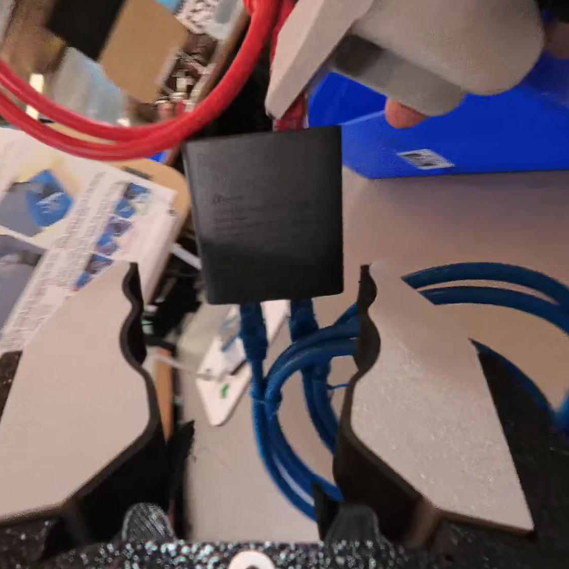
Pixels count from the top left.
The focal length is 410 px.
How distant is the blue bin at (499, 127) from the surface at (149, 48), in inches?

approx 65.6 in

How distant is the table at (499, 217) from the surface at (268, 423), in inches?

approx 9.4 in

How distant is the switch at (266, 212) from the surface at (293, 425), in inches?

approx 11.9 in

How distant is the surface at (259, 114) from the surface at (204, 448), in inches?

approx 60.8 in

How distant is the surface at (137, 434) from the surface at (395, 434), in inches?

approx 1.8 in

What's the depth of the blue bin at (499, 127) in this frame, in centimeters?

The camera is 26.1 cm from the blue bin at (499, 127).

